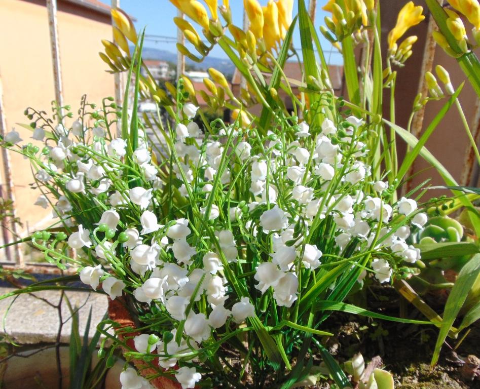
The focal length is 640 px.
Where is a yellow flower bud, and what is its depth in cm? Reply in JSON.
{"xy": [124, 24], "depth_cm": 76.1}
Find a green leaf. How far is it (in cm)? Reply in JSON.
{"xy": [364, 312], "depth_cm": 64.7}
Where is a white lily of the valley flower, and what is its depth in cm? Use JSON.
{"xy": [286, 290], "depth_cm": 56.4}
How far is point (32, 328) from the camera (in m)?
1.110
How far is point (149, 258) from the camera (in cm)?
56.3
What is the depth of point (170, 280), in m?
0.572
